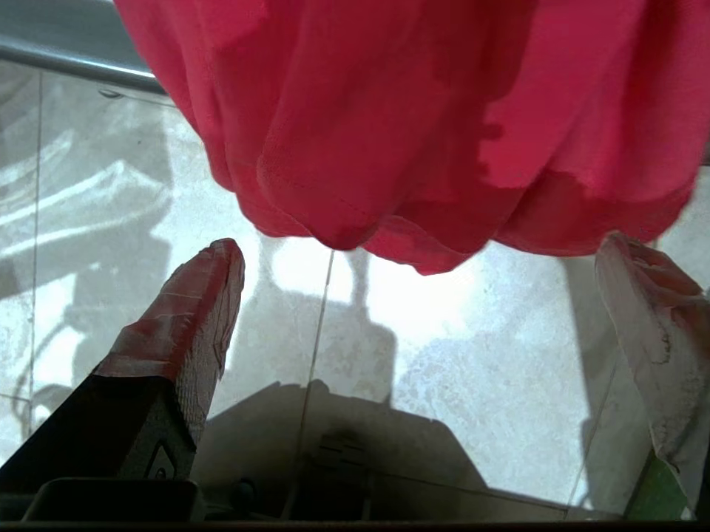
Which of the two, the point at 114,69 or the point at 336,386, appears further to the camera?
the point at 336,386

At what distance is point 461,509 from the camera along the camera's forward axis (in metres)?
0.575

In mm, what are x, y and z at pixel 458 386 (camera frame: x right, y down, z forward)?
(121, 140, 548)

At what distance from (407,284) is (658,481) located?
1.167 feet

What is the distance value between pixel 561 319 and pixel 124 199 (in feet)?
1.660

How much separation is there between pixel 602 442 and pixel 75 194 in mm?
669

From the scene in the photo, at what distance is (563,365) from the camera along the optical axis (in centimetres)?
53.1

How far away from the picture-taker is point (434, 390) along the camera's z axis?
1.810 ft

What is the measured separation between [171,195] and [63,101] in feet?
0.486

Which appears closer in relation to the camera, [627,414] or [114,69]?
[114,69]

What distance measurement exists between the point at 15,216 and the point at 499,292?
0.561 metres

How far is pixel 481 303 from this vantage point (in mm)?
527

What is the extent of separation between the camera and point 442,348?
0.541 m

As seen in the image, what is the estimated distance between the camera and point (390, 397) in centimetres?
55.9

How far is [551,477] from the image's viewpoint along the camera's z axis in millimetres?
557

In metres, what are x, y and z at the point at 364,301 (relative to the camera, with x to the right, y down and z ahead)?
(0.012, 0.040, 0.541)

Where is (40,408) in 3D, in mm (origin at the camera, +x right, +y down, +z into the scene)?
(-390, 177, 612)

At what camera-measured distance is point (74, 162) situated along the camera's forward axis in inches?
21.44

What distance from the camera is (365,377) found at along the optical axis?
0.558 metres

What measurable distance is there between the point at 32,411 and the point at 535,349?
62.0cm

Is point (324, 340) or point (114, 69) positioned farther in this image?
point (324, 340)
